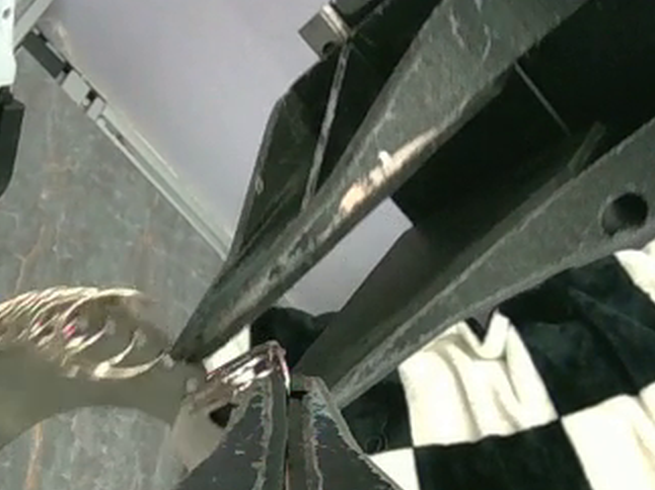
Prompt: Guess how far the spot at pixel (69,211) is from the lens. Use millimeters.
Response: 645

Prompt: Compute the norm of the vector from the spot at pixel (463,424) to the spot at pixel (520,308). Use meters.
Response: 0.123

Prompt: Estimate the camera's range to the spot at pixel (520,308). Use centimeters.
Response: 75.4

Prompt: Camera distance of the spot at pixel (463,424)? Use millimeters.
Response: 688

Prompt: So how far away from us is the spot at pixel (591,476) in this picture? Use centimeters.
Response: 65.7

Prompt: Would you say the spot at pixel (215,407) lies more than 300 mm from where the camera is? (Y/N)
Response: N

